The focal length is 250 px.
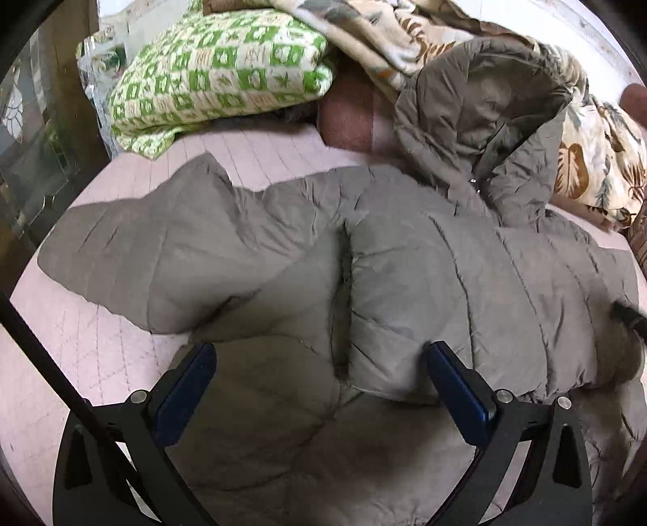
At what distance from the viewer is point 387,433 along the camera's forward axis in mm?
103

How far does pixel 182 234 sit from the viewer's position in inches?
6.12

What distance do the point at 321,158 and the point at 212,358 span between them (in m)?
0.337

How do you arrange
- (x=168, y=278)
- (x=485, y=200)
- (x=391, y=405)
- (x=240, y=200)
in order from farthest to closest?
(x=485, y=200)
(x=240, y=200)
(x=168, y=278)
(x=391, y=405)

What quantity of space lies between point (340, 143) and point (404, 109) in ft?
0.579

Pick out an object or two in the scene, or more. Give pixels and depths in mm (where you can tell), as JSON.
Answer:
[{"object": "green checked pillow", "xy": [218, 68], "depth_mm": 248}, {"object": "pink quilted bed", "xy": [81, 364]}]

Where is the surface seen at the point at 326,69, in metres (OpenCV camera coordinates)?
(0.007, -0.305, 0.288)

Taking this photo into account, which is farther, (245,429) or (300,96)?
(300,96)

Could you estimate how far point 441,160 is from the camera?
0.811ft

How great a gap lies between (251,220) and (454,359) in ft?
0.557

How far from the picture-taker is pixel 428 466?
89 millimetres

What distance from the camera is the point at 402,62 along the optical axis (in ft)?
0.809

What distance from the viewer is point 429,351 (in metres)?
0.100

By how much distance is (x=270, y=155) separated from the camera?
340 mm

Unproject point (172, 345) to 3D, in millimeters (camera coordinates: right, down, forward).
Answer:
(-117, 59, 162)

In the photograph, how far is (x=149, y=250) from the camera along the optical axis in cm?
15.3

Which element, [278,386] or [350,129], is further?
[350,129]

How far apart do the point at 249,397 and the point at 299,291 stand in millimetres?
74
